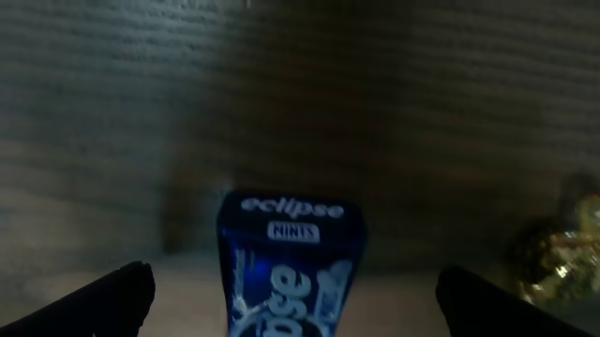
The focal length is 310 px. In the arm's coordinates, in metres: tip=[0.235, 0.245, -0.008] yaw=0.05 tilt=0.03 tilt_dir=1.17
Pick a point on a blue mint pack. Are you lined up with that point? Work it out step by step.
Blue mint pack: pixel (289, 257)
Where the gripper would land: (299, 265)
Offset right in the picture ≈ -0.003 m
Offset up in the picture ≈ 0.019 m
Picture right, in the arm's axes = (cos(yaw), sin(yaw)) = (cos(0.05), sin(0.05)) = (0.999, 0.050)
Picture up, in the arm's axes = (-sin(yaw), cos(yaw)) = (-0.050, 0.999)
Move = offset right × picture right + offset up × picture up = -0.003 × (0.999, 0.050) + 0.019 × (-0.050, 0.999) = (-0.004, 0.019) m
Goal = tip + move = (0.235, 0.245) + (-0.004, 0.019) = (0.231, 0.264) m
Distance to move = √((-0.004)² + 0.019²) = 0.019 m
Lined up (within 0.02 m)? 0.019 < 0.02, so yes
